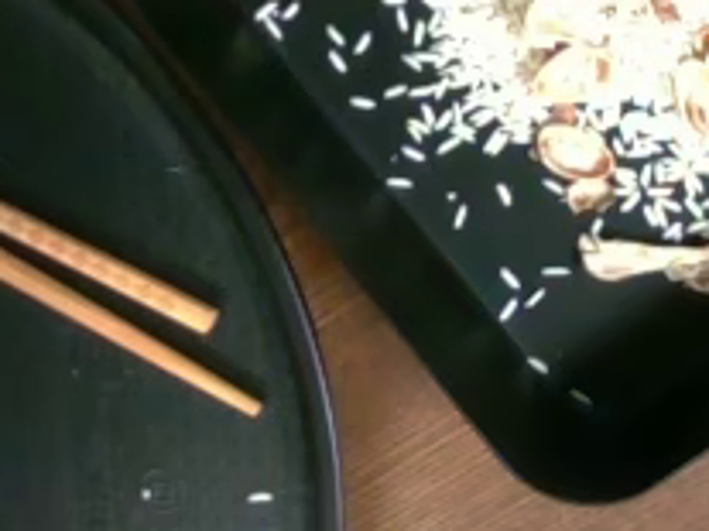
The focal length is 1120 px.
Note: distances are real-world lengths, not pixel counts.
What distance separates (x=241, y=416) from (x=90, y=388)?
47mm

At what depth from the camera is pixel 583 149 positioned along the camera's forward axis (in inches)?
11.09

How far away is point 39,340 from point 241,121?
9.8 centimetres

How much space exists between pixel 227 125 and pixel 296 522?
11.6 cm

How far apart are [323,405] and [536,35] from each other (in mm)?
113

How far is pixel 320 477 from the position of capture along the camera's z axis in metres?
0.316

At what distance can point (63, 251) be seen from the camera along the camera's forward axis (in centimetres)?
32.4

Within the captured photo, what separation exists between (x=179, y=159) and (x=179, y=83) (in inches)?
0.83

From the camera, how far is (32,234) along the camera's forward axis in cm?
32.5

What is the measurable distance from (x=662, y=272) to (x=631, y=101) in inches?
1.79

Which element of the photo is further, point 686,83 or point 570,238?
point 570,238

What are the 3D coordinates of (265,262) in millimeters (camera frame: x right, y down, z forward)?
(-24, -1, 308)

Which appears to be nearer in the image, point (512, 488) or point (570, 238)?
point (570, 238)

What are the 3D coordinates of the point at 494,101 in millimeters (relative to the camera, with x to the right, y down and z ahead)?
(37, -43, 286)

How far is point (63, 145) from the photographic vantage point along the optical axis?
32.2 centimetres

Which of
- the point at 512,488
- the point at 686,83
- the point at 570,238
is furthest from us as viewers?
the point at 512,488

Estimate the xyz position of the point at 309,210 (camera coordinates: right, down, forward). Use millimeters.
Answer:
(-11, -14, 292)

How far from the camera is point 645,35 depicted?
26.9 centimetres

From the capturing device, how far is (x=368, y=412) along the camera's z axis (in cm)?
32.0

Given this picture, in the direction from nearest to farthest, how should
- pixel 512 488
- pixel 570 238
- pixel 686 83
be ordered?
pixel 686 83, pixel 570 238, pixel 512 488

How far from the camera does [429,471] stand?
1.048 ft

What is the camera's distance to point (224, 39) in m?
0.296

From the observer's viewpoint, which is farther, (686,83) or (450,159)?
(450,159)
